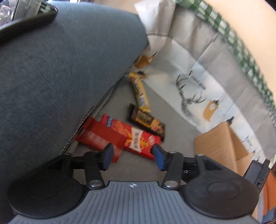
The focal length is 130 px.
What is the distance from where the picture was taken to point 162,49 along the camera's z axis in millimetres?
451

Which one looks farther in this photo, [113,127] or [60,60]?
[113,127]

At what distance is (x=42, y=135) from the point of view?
7.0 centimetres

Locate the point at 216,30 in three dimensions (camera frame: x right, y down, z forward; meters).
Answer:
(0.349, -0.363, 0.371)

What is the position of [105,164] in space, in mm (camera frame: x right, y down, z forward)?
(-23, 40, 97)

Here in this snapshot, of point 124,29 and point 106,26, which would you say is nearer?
point 106,26

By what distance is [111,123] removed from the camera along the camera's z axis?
0.251 m

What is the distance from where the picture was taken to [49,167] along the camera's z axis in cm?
7.1

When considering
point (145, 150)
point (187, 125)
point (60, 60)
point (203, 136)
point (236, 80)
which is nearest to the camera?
point (60, 60)

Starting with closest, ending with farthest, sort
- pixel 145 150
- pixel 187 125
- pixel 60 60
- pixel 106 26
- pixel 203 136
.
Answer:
pixel 60 60 → pixel 106 26 → pixel 145 150 → pixel 203 136 → pixel 187 125

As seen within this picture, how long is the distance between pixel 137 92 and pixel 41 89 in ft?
0.922

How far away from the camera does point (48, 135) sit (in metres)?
0.078

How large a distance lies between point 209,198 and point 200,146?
0.365 meters

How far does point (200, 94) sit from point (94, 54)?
55.3cm

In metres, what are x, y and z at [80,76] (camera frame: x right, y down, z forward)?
(-0.047, -0.034, 0.102)

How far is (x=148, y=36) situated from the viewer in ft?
1.120

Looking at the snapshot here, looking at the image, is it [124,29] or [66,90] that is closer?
[66,90]

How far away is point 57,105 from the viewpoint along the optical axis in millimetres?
81

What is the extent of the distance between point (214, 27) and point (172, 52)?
0.769ft

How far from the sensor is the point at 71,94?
95 millimetres

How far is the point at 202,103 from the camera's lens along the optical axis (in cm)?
55.7

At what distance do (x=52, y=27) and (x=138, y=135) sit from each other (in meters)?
0.241

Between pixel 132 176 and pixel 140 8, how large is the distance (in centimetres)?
52.0
